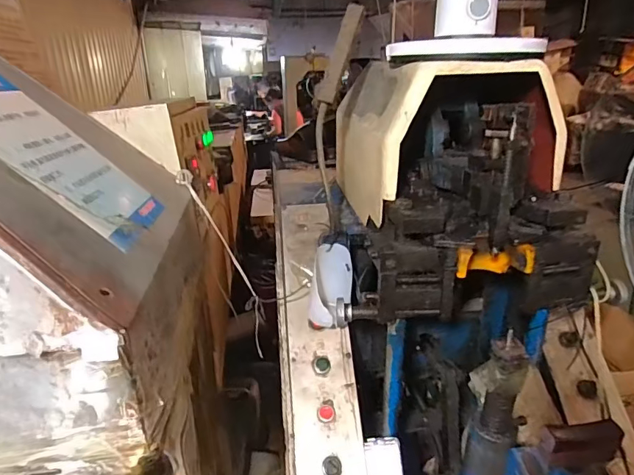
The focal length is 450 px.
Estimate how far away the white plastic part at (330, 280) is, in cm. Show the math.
Edge pixels: (335, 242), (327, 328)
Actual size ~ 17.4 cm
Size in pixels = sqrt((335 - 327)**2 + (328 - 242)**2) = 86 px
Depth = focal length * actual size / size in pixels = 450 * 17.4 / 86 = 91.0 cm
